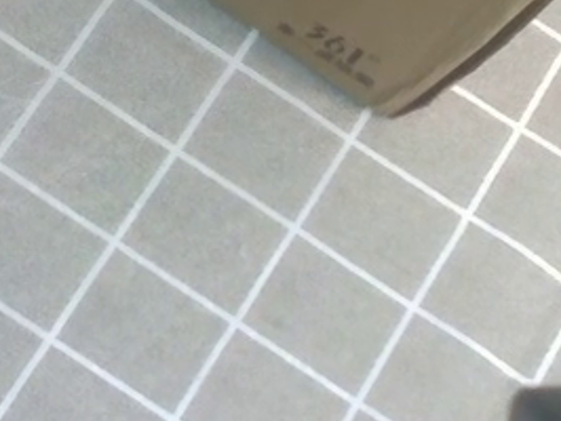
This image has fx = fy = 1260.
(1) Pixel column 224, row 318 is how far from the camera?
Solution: 42 centimetres
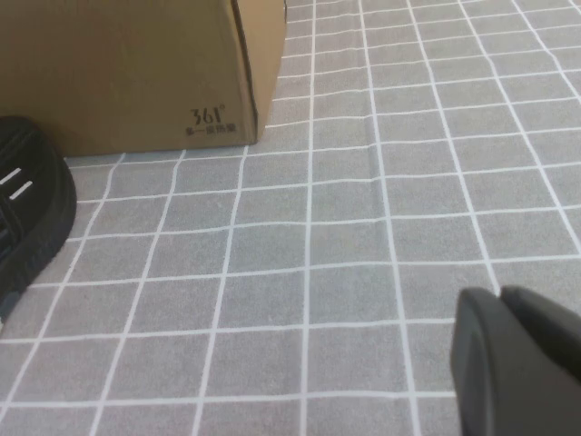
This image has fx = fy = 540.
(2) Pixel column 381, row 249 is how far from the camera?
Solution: 31 centimetres
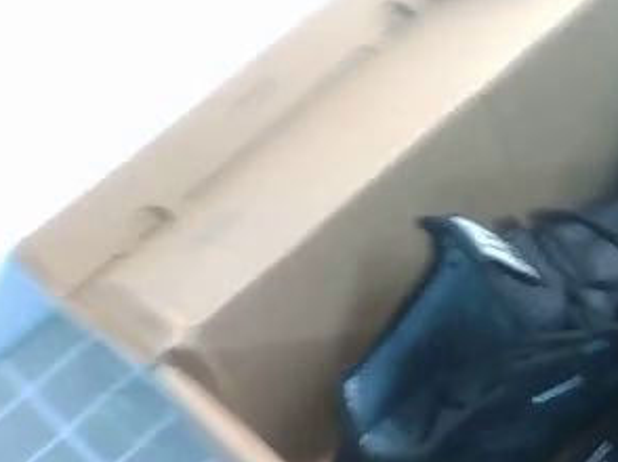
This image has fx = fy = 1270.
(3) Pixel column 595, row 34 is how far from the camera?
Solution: 57 centimetres
